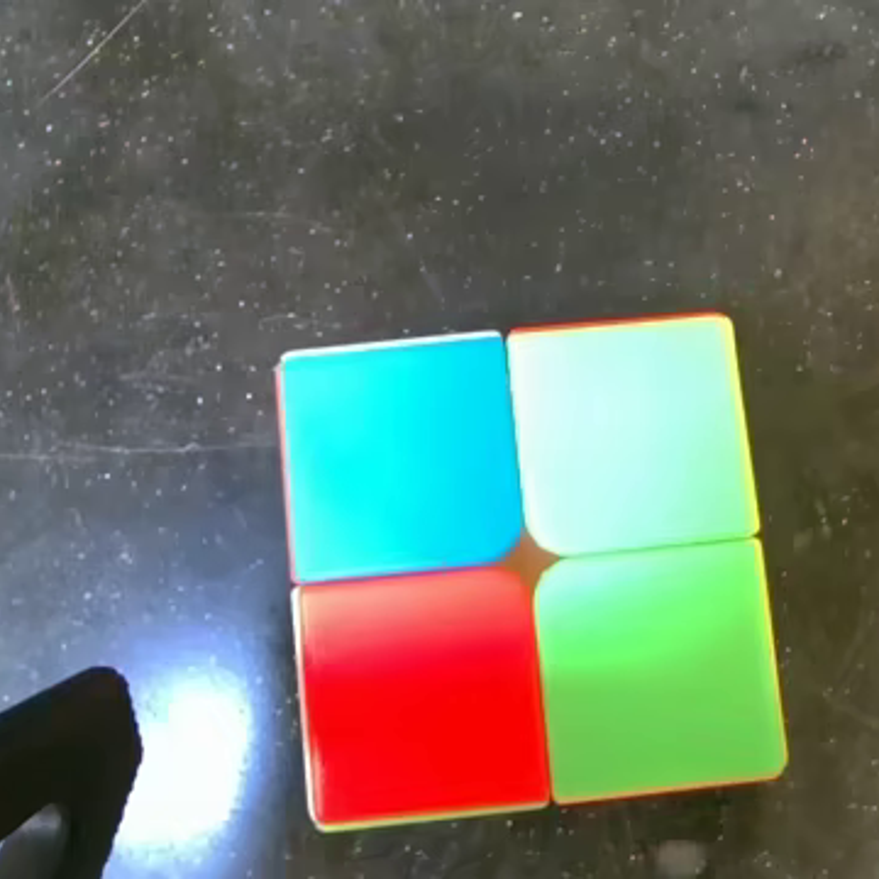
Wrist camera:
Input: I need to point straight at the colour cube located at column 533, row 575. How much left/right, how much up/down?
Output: Right: 0.2 centimetres, then up: 2.4 centimetres
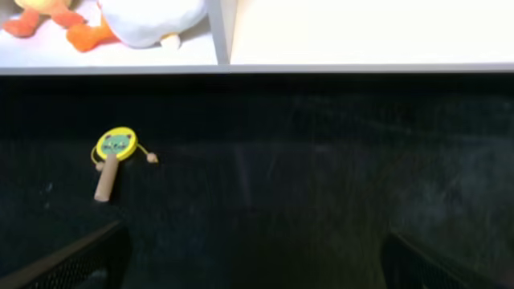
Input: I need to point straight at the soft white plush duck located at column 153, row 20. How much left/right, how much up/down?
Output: Left: 11.1 centimetres, then up: 6.3 centimetres
